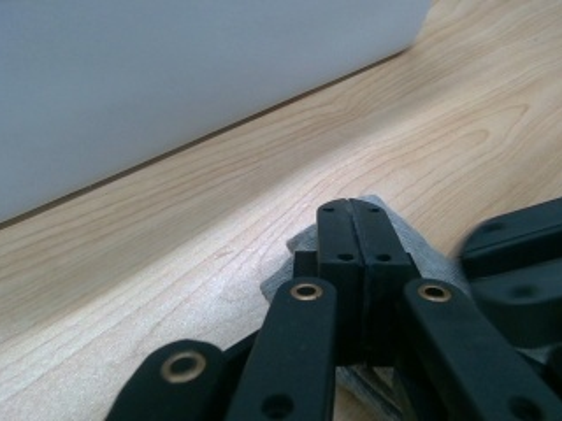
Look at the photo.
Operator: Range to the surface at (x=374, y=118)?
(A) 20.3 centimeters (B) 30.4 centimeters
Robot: A
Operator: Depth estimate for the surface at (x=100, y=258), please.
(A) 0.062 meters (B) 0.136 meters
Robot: B
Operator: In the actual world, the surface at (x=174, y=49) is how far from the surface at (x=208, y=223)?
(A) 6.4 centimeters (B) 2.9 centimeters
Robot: A
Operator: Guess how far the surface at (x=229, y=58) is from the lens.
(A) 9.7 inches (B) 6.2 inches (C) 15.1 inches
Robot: B
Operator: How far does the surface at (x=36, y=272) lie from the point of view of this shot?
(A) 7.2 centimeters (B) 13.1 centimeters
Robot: B
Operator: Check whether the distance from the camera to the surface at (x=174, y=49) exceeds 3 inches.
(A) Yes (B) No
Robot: A
